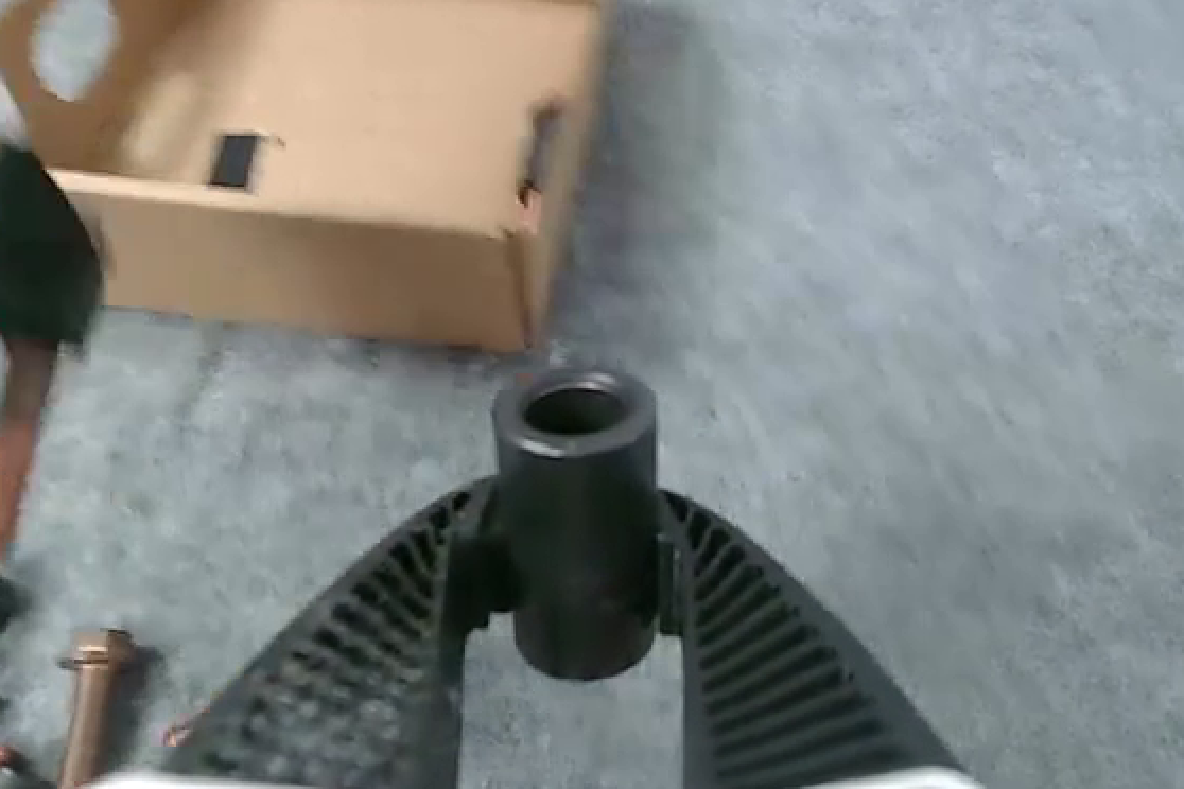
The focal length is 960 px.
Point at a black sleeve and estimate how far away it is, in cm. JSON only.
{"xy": [578, 499], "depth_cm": 11.5}
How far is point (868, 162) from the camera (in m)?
0.364
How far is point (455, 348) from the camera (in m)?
0.330
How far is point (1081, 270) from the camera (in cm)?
34.3
